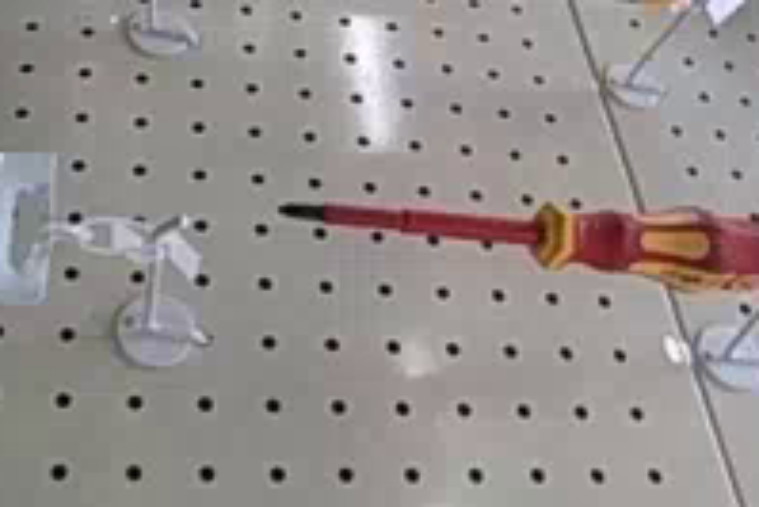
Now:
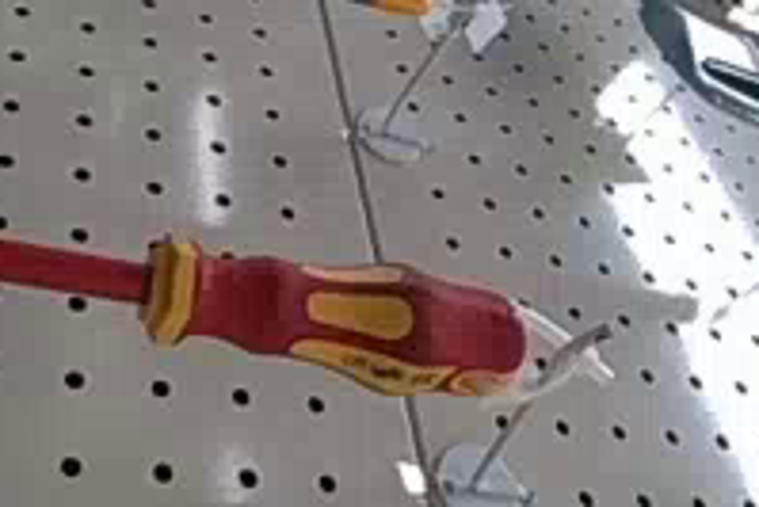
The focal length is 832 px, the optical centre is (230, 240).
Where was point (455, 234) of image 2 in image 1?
[694, 163]
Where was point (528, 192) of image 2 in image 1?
[752, 121]
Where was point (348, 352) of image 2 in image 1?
[666, 268]
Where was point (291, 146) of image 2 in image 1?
[557, 105]
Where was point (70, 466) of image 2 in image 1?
[452, 349]
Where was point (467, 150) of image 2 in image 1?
[697, 90]
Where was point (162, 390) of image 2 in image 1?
[499, 296]
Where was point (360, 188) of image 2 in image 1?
[614, 133]
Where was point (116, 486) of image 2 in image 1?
[483, 360]
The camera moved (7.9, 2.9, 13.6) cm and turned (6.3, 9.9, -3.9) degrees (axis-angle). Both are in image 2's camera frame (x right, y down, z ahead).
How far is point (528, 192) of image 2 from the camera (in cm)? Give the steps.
In image 1: (752, 121)
Lens distortion: small
With the camera's turn undone = (752, 121) rotated by (-6.3, -9.9, 3.9) degrees = (570, 247)
Shift in y = 247 - 192 = 55 px
Pixels from centre = 247 - 240 = 7 px
Depth = (focal length * move down - pixels from centre * move ahead) / shift = (832 * 2.9 - 7 * 13.6) / 55 = (2412.8 - 95.2) / 55 = 2317.6 / 55 = 42.1 cm
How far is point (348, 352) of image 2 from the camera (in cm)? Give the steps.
In image 1: (666, 268)
Lens distortion: small
With the camera's turn undone = (666, 268) rotated by (-6.3, -9.9, 3.9) degrees = (494, 378)
Shift in x = 494 - 348 = 146 px
Pixels from centre = 494 - 230 = 264 px
Depth = (focal length * move right - pixels from centre * move ahead) / shift = (832 * 7.9 - 264 * 13.6) / 146 = (6572.8 - 3590.4) / 146 = 2982.4 / 146 = 20.4 cm
